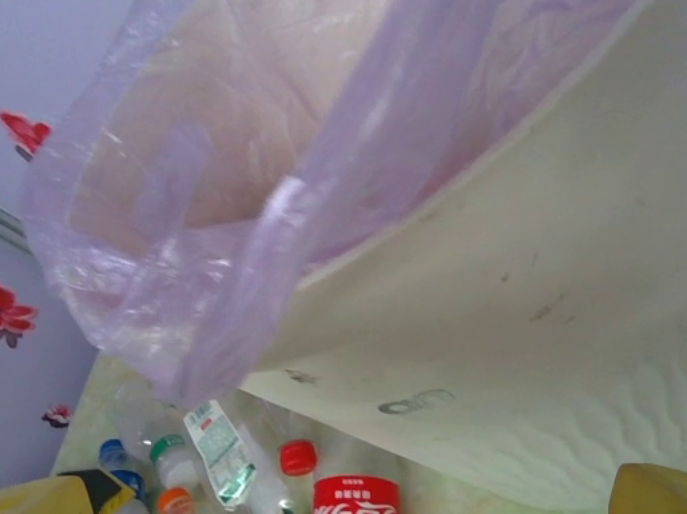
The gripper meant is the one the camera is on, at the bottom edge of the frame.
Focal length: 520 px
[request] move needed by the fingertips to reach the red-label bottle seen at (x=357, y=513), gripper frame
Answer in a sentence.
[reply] From the current fingertip position, the red-label bottle seen at (x=357, y=513) is reached by moving 10 millimeters to the right, 205 millimeters down and 183 millimeters forward.
